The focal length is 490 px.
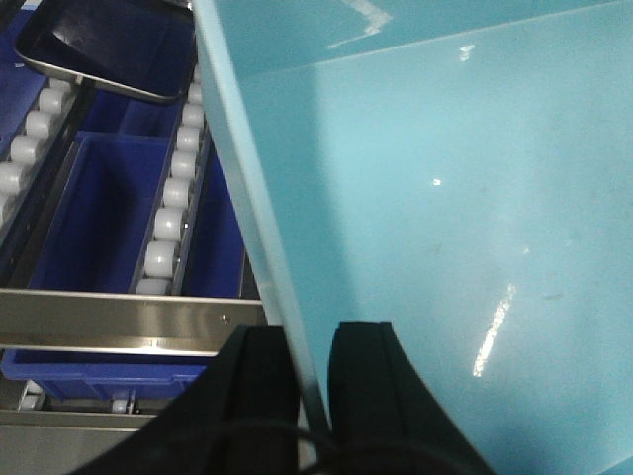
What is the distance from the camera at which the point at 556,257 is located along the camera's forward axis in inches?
8.37

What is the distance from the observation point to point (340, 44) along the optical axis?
7.73 inches

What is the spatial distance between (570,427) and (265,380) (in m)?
0.164

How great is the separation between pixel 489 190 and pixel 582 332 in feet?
0.230

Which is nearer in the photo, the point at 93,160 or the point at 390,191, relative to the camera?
the point at 390,191

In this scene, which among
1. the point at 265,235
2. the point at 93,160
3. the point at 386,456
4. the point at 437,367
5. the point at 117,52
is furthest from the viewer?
the point at 93,160

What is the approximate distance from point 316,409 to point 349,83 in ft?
0.476

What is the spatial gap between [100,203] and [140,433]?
0.971 metres

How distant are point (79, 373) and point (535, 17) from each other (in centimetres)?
66.9

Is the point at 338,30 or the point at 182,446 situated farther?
the point at 338,30

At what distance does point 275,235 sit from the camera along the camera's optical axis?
0.109 m

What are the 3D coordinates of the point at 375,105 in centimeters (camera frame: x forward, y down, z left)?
(20.9, -4.7, -3.0)

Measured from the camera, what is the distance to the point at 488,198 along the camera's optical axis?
0.699 feet

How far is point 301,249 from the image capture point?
186 millimetres

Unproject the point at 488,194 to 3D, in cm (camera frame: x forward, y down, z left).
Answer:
(21.3, -0.9, -8.0)

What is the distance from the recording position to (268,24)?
17.3cm

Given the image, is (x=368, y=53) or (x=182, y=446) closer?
(x=182, y=446)

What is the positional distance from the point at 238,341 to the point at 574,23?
8.37 inches

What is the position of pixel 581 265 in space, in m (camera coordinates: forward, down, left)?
(0.211, 0.021, -0.118)

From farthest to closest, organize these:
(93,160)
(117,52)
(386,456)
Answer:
1. (93,160)
2. (117,52)
3. (386,456)

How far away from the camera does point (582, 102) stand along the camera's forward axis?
22.2cm

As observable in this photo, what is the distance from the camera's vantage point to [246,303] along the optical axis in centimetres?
36.2

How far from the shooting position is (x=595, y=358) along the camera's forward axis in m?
0.203
